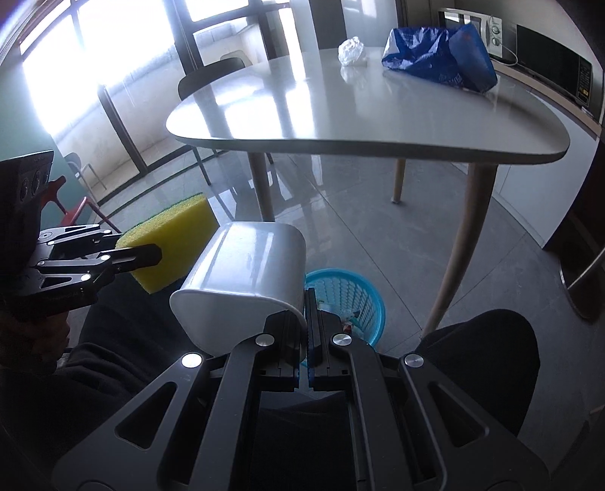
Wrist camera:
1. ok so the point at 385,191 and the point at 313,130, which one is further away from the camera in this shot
The point at 385,191
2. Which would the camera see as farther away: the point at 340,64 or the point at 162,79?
The point at 162,79
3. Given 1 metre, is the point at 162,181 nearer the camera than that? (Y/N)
N
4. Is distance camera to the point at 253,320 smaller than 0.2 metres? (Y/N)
Y
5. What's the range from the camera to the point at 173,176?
1.83 metres
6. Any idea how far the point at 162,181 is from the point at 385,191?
1.86 metres
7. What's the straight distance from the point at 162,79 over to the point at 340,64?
2.52 metres
